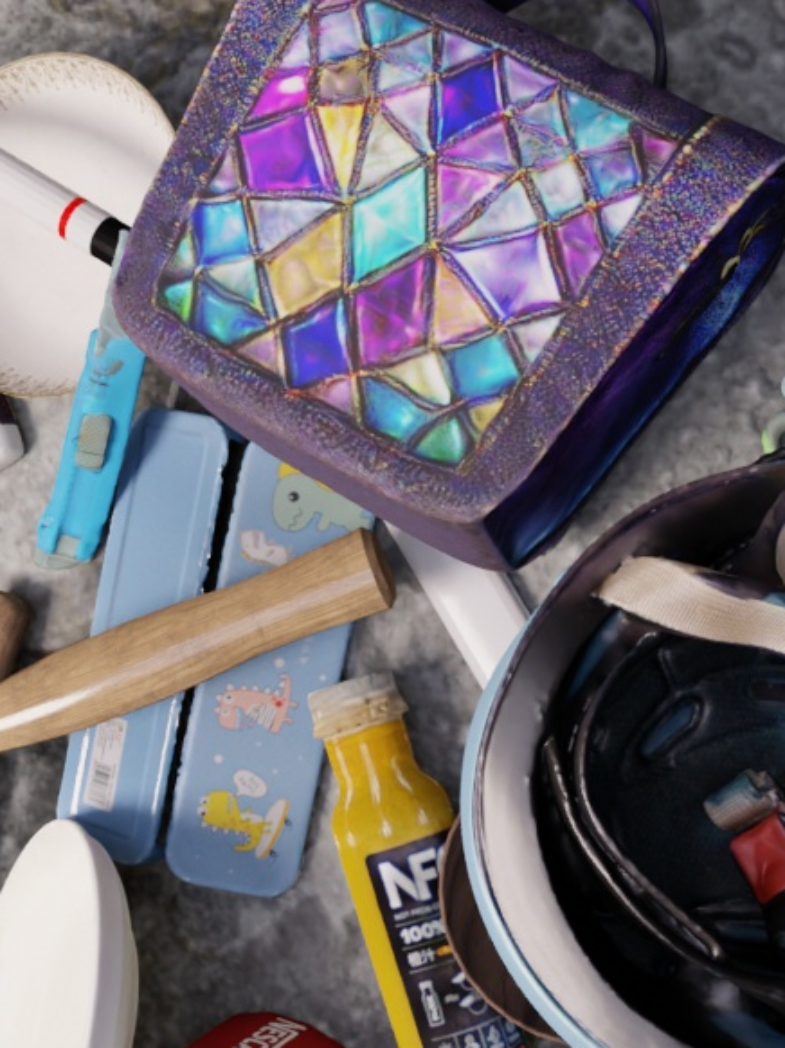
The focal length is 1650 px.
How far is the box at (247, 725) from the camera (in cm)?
73.5
